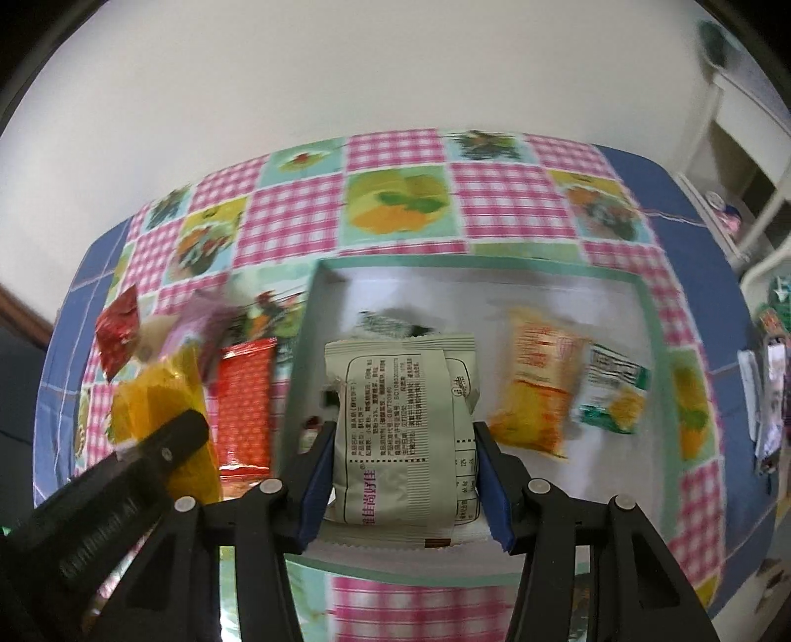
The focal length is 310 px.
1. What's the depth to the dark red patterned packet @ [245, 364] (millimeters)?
233 millimeters, roughly.
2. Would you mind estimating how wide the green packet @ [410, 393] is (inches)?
It's about 1.9 inches across.
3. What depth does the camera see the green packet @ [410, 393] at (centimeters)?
It's roughly 10.6 centimeters from the lens.
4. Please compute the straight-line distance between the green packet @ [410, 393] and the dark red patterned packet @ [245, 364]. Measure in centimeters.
Roughly 18.5 centimeters in a straight line.
